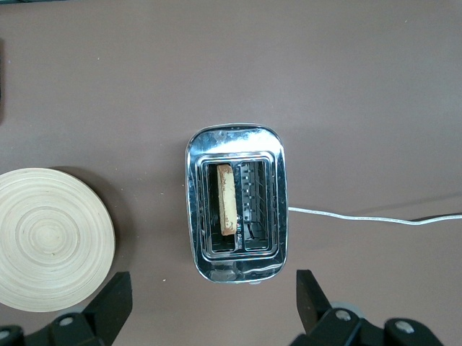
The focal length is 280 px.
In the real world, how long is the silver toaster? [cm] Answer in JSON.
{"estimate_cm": 24.9}
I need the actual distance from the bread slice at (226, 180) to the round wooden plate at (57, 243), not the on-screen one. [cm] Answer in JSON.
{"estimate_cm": 43.2}
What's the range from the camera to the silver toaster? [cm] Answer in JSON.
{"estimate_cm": 43.1}
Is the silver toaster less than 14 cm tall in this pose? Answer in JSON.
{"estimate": false}
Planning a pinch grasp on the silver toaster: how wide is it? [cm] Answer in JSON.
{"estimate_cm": 15.4}
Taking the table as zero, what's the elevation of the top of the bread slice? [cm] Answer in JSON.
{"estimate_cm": 21.7}
